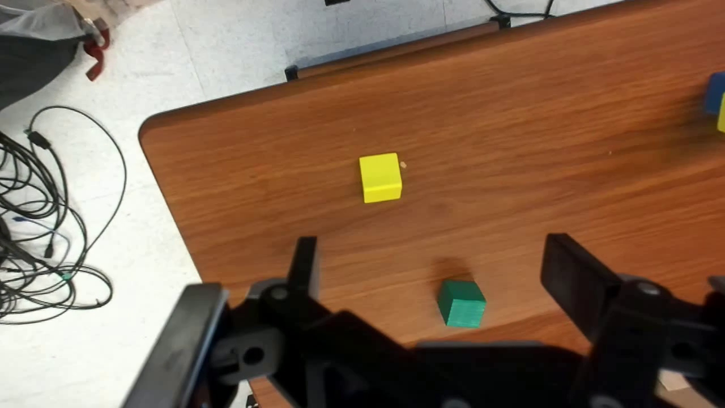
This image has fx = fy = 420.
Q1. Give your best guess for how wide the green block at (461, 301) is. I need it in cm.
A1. 4.3 cm

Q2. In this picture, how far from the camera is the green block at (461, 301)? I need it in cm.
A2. 37.6 cm

